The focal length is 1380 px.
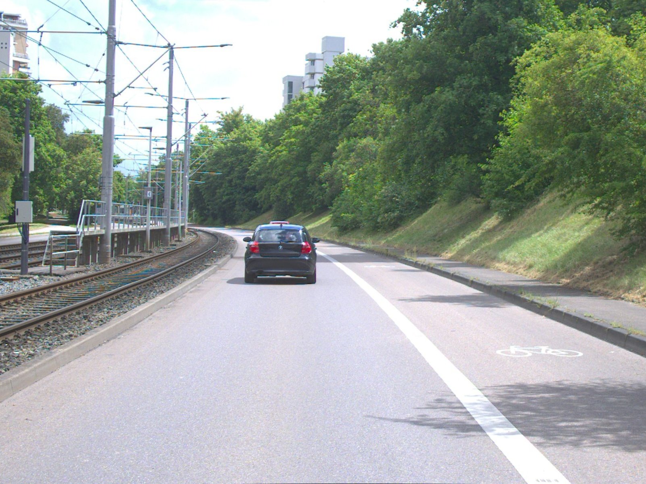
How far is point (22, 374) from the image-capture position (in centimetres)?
1215

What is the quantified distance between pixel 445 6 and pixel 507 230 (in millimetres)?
15867

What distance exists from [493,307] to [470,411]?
531 inches

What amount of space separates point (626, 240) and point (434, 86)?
33771 mm

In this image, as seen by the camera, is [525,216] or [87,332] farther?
[525,216]

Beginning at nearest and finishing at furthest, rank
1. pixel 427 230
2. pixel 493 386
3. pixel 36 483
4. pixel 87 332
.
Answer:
pixel 36 483
pixel 493 386
pixel 87 332
pixel 427 230

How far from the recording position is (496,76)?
56197 millimetres

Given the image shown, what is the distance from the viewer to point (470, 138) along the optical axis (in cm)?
5752

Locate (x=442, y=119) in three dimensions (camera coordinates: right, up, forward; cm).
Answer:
(493, 499, 5687)

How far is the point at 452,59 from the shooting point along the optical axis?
55770 mm

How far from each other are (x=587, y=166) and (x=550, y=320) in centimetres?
658

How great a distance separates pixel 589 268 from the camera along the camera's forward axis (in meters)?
30.4

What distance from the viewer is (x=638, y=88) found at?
26294 mm

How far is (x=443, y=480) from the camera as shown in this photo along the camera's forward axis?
8325mm

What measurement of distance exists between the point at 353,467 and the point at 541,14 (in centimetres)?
5054

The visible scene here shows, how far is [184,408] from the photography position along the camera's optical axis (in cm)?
1127

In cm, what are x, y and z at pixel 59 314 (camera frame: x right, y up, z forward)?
(-416, -114, 2197)

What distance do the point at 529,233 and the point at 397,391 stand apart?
31086 mm

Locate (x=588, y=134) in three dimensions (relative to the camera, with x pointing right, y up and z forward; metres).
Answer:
(5.21, 2.10, 27.12)

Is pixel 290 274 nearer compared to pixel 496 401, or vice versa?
pixel 496 401

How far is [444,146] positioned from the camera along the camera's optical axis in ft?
191

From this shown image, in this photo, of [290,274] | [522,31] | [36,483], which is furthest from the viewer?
[522,31]

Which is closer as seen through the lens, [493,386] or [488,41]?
[493,386]
